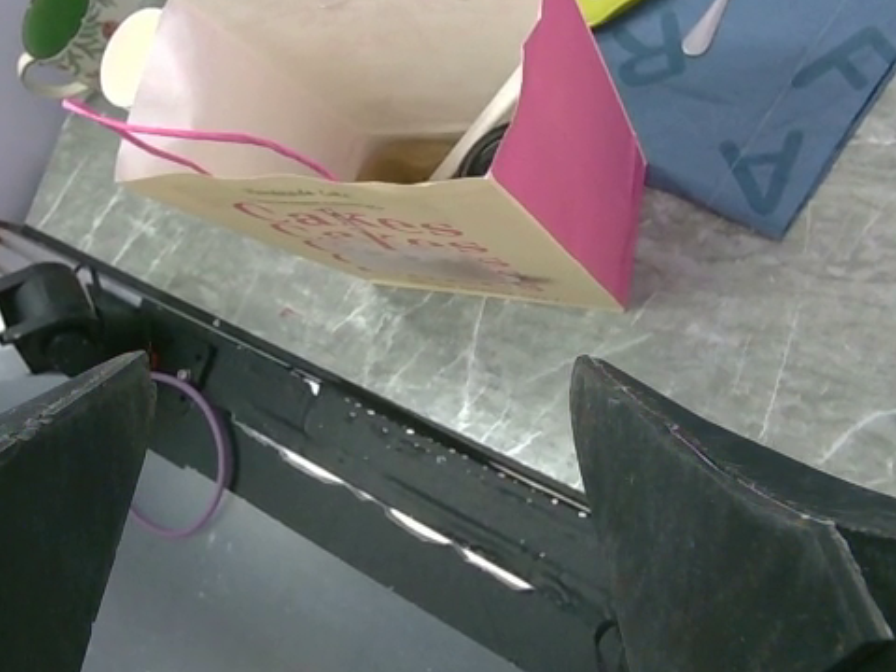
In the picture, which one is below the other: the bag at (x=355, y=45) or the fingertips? the fingertips
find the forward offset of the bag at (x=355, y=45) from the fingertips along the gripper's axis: roughly 31.5cm
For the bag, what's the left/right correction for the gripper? left 1.4cm
